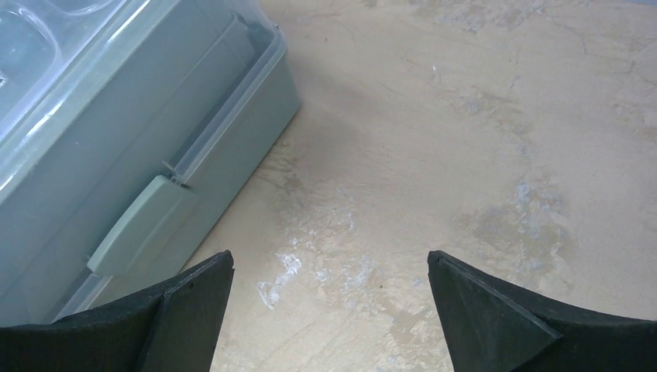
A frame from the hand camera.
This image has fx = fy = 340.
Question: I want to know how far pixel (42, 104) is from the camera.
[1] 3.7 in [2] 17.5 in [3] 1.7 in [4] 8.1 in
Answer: 4

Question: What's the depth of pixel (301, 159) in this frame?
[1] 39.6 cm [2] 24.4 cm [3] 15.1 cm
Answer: 1

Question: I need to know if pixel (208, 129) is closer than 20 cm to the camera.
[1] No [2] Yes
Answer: 1

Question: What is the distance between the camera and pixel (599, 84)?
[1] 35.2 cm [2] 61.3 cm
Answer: 1

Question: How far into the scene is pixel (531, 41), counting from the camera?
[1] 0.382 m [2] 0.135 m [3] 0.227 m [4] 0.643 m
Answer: 1

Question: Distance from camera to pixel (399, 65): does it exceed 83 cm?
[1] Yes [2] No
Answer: 2

